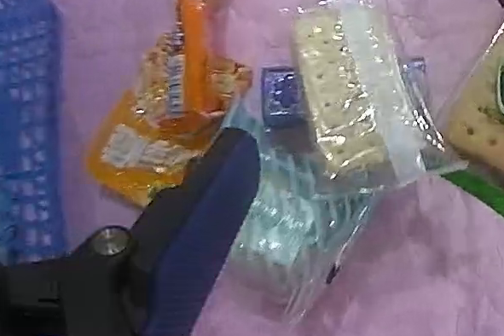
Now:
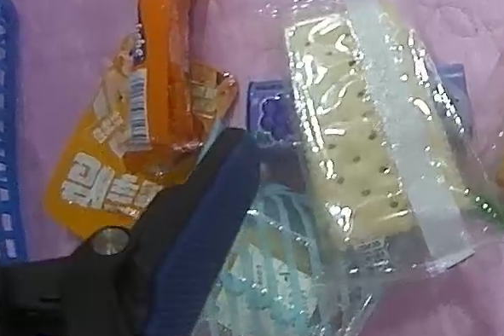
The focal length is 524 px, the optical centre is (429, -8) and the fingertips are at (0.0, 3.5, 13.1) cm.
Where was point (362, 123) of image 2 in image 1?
[350, 91]
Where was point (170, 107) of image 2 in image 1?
[202, 83]
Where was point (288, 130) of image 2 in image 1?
[293, 101]
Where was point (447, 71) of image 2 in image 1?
[412, 61]
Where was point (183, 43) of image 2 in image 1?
[210, 39]
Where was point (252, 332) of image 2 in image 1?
[263, 246]
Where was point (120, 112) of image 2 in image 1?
[155, 92]
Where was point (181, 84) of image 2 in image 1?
[209, 68]
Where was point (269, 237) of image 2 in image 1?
[279, 176]
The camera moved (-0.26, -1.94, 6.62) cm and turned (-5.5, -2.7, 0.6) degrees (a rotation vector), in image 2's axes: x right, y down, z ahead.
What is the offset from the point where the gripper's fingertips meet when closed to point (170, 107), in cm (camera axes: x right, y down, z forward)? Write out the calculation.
Same point in image 1: (202, 83)
Lens distortion: noticeable, but triangulation still works here
With the camera's turn undone = (202, 83) rotated by (5.5, 2.7, -0.6) degrees = (234, 33)
Disparity in y = 33 - 107 = -74 px
Pixels from centre = 33 - (-8) = 41 px
Depth = (focal length * move down - pixels from centre * move ahead) / disparity = (524 * (-1.94) - 41 * 6.62) / (-74) = (-1016.56 - 271.42) / (-74) = -1287.98 / (-74) = 17.4 cm
Right of the camera: about -9.6 cm
Down from the camera: about 4.3 cm
Offset = (right, down, depth) - fingertips = (-9.6, 4.3, 17.4) - (0.0, 3.5, 13.1) = (-9.6, 0.8, 4.3) cm
Between the fingers? no
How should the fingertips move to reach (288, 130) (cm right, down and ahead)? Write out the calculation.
Same point in image 1: (293, 101)
Lens distortion: small
With the camera's turn undone = (293, 101) rotated by (5.5, 2.7, -0.6) degrees = (322, 50)
Disparity in y = 50 - 130 = -80 px
Pixels from centre = 50 - (-8) = 58 px
Depth = (focal length * move down - pixels from centre * move ahead) / disparity = (524 * (-1.94) - 58 * 6.62) / (-80) = (-1016.56 - 383.96) / (-80) = -1400.52 / (-80) = 17.5 cm
Right of the camera: about -4.9 cm
Down from the camera: about 4.9 cm
Offset = (right, down, depth) - fingertips = (-4.9, 4.9, 17.5) - (0.0, 3.5, 13.1) = (-4.9, 1.4, 4.4) cm
Between the fingers? no
